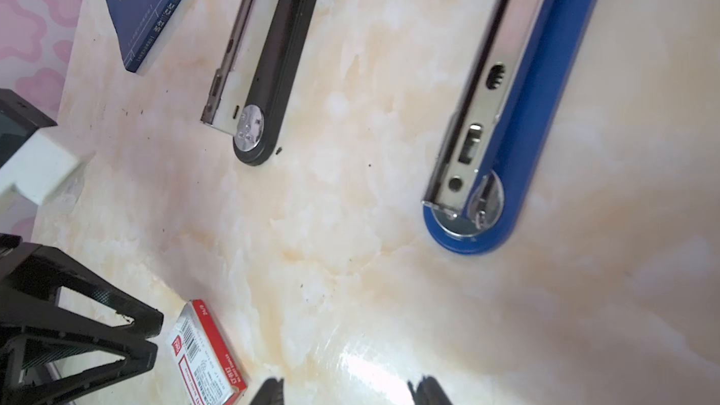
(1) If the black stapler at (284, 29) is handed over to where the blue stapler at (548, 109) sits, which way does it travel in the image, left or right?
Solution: Right
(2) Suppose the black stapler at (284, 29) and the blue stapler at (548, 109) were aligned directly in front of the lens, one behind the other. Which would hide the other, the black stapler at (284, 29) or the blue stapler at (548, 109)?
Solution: The blue stapler
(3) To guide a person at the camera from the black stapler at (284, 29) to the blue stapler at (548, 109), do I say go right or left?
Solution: Right
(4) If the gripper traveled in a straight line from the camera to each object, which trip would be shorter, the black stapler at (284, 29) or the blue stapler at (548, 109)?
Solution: The blue stapler
